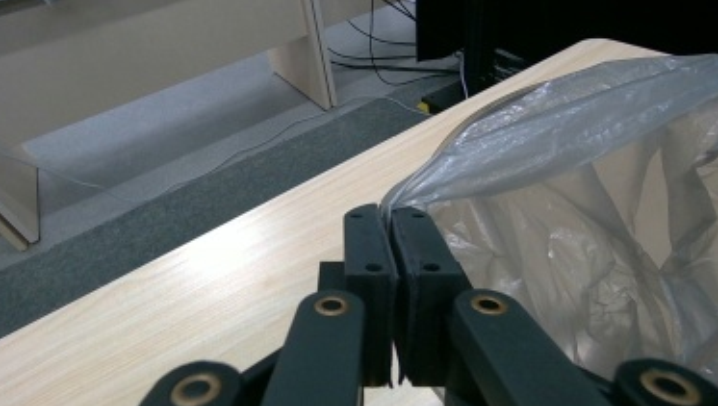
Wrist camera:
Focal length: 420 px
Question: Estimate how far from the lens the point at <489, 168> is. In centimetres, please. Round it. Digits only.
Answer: 12

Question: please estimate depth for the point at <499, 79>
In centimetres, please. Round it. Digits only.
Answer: 157

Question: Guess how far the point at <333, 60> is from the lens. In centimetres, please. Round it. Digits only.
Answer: 207

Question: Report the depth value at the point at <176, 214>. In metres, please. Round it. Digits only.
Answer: 1.40

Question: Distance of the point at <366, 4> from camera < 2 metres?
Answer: yes

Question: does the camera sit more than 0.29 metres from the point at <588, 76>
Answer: no

